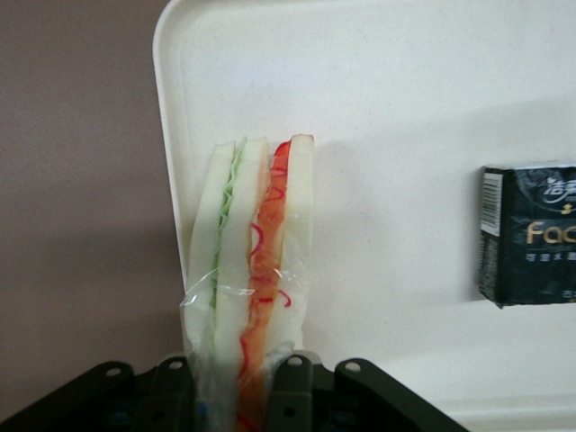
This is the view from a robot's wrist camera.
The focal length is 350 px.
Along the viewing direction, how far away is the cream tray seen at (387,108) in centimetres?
It's 18.9 centimetres away.
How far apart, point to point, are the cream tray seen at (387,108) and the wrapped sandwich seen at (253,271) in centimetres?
~12.1 centimetres
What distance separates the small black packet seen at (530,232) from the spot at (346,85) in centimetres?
approx 12.0 centimetres
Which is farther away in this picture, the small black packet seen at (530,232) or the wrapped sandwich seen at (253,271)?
The farther one is the small black packet.
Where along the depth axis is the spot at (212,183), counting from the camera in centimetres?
About 15.8 centimetres.
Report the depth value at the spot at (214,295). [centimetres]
About 12.5 centimetres.
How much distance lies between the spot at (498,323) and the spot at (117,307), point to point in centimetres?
Just about 23.3 centimetres.
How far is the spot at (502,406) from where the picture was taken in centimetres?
Depth: 22.0 centimetres.
